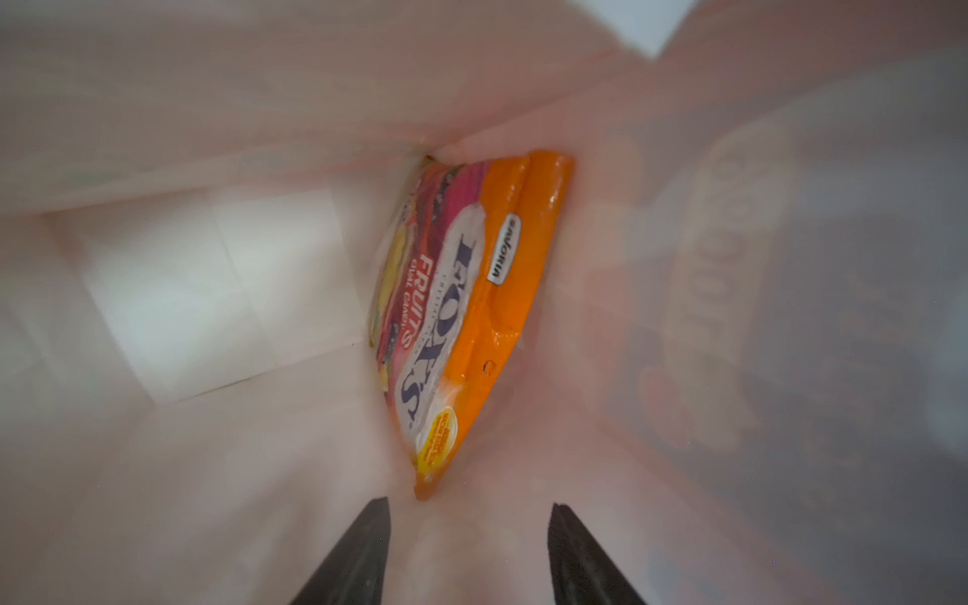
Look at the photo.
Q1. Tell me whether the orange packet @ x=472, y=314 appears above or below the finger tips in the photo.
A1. Above.

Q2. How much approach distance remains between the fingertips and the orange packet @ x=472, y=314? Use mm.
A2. ~67 millimeters.

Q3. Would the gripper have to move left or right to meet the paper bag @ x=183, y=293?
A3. Left.

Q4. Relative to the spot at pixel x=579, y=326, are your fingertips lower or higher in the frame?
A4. Lower.

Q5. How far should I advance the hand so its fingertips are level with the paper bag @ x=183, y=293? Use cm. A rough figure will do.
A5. ~14 centimeters.

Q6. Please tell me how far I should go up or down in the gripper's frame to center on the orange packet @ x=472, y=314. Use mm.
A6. 26 millimeters up.

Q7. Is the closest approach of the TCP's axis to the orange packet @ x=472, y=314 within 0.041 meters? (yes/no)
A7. Yes.

